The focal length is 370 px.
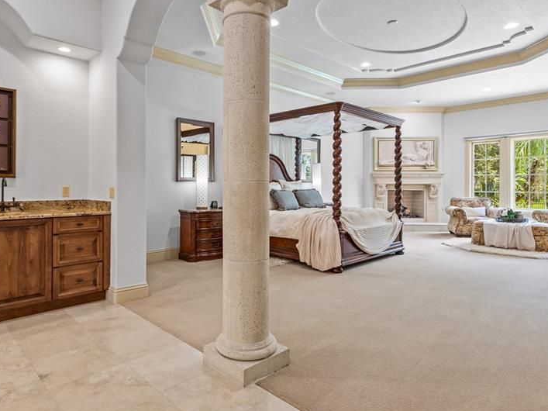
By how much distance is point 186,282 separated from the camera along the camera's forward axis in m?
4.32

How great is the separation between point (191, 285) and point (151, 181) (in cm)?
195

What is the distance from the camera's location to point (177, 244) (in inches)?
224

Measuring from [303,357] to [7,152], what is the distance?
10.8ft

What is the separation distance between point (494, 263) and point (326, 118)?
10.9 ft

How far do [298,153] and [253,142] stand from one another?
19.2ft

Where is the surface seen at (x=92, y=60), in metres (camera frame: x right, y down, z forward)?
(-1.98, -1.57, 3.78)

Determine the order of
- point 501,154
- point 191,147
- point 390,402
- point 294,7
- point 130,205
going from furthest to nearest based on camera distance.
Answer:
point 501,154
point 191,147
point 294,7
point 130,205
point 390,402

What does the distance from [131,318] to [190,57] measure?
4.17 m

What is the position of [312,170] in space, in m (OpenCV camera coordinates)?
(0.83, -0.79, 8.25)

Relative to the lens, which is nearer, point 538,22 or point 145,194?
point 145,194

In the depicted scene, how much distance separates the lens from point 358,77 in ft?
24.7

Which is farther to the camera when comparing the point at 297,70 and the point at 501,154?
the point at 501,154

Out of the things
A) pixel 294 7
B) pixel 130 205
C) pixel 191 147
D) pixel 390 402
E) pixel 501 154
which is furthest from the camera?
pixel 501 154

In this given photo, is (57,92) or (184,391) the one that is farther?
(57,92)

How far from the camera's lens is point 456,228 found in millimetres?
8470

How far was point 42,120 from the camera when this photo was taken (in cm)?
355

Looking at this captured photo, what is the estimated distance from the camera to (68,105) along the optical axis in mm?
3712

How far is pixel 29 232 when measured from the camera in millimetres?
3075

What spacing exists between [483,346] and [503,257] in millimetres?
4093

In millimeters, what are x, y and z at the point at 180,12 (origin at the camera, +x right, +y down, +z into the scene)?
(-1121, -2313, 4206)

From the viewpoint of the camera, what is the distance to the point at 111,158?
3.54 m

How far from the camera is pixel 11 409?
1840mm
